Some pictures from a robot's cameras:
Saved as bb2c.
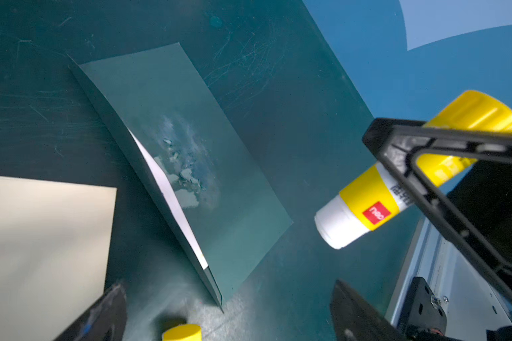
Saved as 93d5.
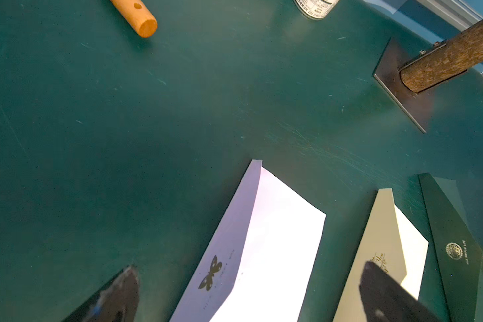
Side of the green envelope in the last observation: right.
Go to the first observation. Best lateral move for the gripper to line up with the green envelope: left.
